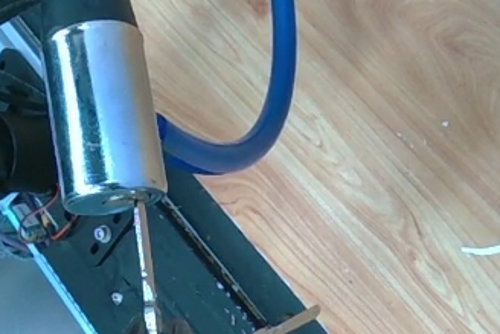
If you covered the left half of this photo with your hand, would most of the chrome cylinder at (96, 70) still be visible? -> no
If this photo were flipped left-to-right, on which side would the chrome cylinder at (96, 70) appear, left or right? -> right
